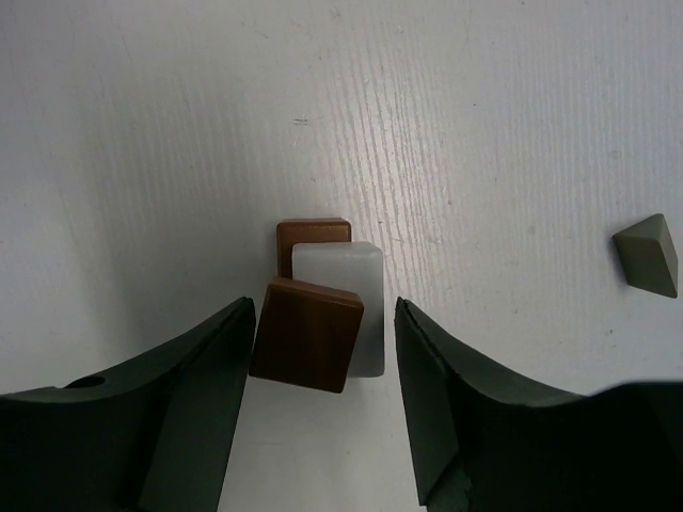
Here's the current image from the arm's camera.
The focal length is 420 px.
width of the brown block seen at (310, 324) in cm?
=> Approximately 2.9 cm
Work out how far the brown block seen at (310, 324) is from the camera's viewpoint. I need it in cm.
=> Approximately 12.3 cm
